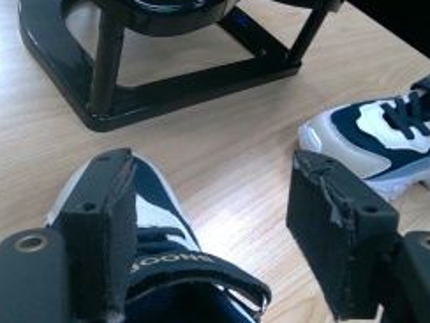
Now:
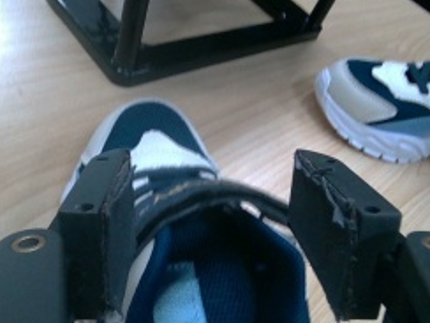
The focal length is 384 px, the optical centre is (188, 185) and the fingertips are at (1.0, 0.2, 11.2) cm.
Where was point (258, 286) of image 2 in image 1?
out of view
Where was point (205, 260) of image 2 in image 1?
out of view
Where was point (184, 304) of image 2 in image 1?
out of view
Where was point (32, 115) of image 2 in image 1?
[3, 165]
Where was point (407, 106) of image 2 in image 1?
[400, 155]
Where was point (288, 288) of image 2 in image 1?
out of view
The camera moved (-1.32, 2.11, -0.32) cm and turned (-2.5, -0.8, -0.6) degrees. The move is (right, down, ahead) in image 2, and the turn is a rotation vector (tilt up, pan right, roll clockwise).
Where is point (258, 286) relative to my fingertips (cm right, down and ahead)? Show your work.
In image 1: out of view, so can't triangulate
Depth by eye ≈ 14.6 cm
Right of the camera = (x - centre x) × depth / focal length = (258 - 188) × 14.6 / 384 = 2.7 cm
Down from the camera = (y - centre y) × depth / focal length = (286 - 185) × 14.6 / 384 = 3.8 cm
Offset = (right, down, depth) - fingertips = (2.7, 3.8, 14.6) - (1.0, 0.2, 11.2) = (1.7, 3.6, 3.4) cm
Would the fingertips close on that exact spot? no
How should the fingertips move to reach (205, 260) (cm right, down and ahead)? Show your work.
In image 1: out of view, so can't triangulate
Depth by eye ≈ 15.5 cm
Right of the camera = (x - centre x) × depth / focal length = (205 - 188) × 15.5 / 384 = 0.7 cm
Down from the camera = (y - centre y) × depth / focal length = (260 - 185) × 15.5 / 384 = 3.0 cm
Offset = (right, down, depth) - fingertips = (0.7, 3.0, 15.5) - (1.0, 0.2, 11.2) = (-0.3, 2.8, 4.3) cm
Would the fingertips close on that exact spot? no
